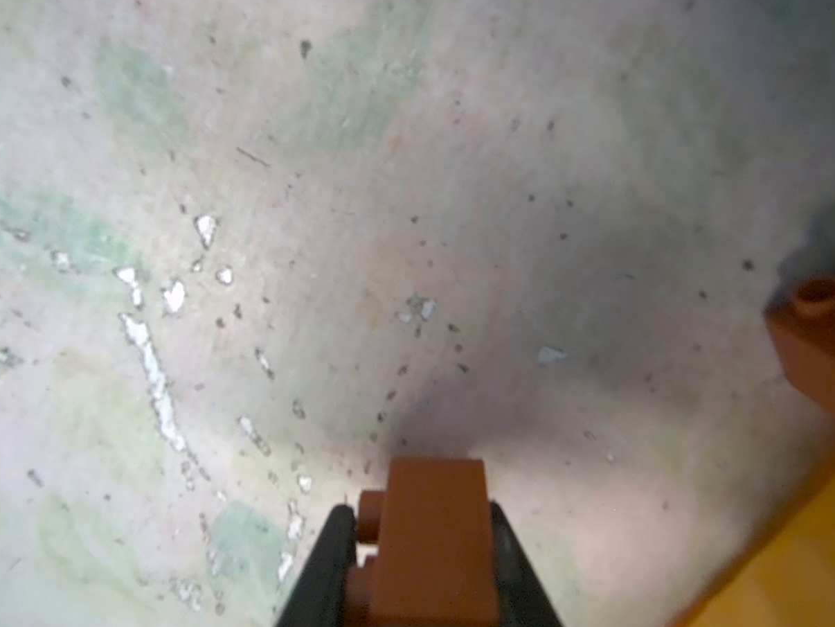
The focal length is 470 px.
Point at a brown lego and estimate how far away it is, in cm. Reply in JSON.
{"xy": [420, 597], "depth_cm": 6.9}
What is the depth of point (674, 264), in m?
0.098
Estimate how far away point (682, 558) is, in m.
0.123
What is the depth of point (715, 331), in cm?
10.3
